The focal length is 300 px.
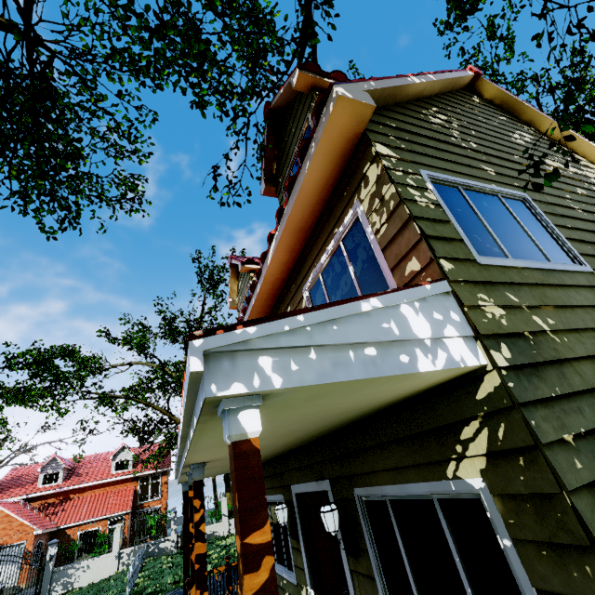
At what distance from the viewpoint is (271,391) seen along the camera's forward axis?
1548 millimetres

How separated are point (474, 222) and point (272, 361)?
117 inches

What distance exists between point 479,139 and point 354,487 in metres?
5.58

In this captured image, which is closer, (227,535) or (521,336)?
(521,336)

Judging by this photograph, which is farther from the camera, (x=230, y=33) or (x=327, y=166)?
(x=230, y=33)

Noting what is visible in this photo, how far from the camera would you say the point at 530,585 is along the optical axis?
188cm

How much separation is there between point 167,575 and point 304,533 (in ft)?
39.3

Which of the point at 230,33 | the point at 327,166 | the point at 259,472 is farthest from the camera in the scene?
the point at 230,33

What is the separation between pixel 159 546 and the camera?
748 inches

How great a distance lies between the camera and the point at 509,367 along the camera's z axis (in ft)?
7.05

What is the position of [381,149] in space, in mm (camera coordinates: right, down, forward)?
(972, -1712, 3436)

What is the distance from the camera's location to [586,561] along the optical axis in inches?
64.5

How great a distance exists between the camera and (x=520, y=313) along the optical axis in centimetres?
256

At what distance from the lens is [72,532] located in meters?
25.9

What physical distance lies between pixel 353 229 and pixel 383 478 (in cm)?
291

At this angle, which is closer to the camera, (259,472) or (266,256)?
(259,472)

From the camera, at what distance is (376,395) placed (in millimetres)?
2305

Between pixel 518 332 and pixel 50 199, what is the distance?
23.8ft

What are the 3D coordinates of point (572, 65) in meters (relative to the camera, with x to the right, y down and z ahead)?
(11.62, -9.81, 12.58)

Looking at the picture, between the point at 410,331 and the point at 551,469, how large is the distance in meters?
1.14

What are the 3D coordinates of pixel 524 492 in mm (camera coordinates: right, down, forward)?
(1462, 1252, 1913)

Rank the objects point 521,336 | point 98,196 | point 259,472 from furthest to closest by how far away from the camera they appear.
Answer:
point 98,196
point 521,336
point 259,472

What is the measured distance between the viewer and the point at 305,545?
5.09 meters
